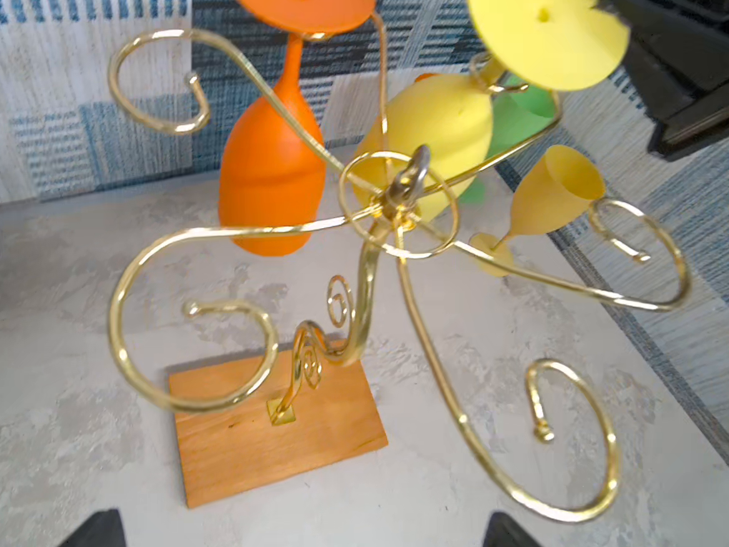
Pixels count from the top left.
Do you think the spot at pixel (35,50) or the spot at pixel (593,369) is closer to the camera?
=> spot at pixel (35,50)
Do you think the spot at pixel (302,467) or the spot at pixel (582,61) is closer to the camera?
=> spot at pixel (582,61)
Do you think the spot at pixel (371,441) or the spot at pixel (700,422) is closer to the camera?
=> spot at pixel (371,441)
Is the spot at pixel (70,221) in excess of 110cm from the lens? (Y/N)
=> N
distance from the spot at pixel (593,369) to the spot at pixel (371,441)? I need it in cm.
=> 37.5
